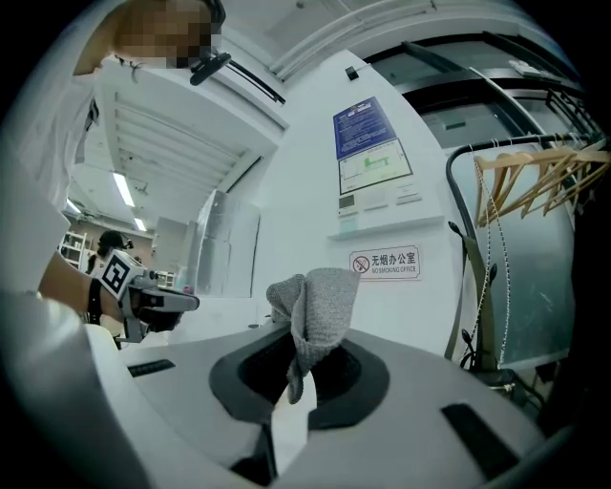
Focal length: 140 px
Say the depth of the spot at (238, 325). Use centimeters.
73.1 cm

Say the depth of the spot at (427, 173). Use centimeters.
38.5 cm

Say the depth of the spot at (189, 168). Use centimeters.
168.6 cm

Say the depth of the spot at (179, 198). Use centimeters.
217.6 cm

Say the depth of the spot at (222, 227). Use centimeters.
84.6 cm

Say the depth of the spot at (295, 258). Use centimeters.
75.0 cm

